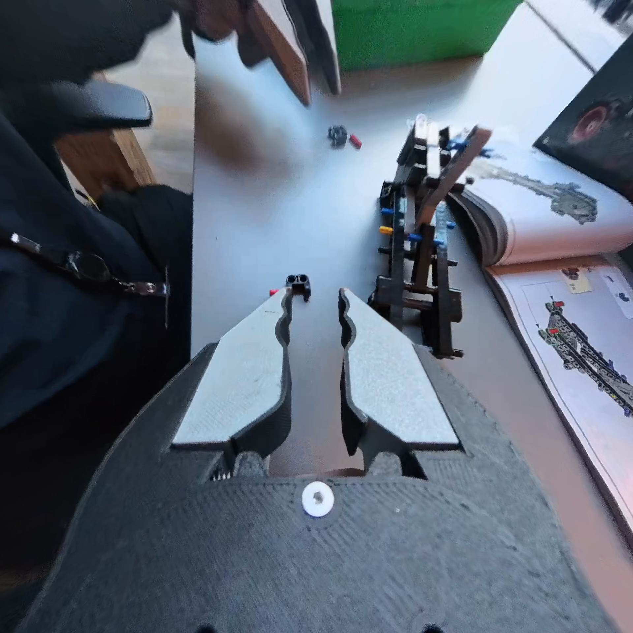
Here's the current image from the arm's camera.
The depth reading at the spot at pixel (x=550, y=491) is 6 inches.
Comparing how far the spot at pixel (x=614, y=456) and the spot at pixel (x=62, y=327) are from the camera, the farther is the spot at pixel (x=62, y=327).
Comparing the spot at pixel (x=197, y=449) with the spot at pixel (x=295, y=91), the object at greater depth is the spot at pixel (x=295, y=91).
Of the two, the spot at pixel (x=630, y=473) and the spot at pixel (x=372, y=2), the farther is the spot at pixel (x=372, y=2).
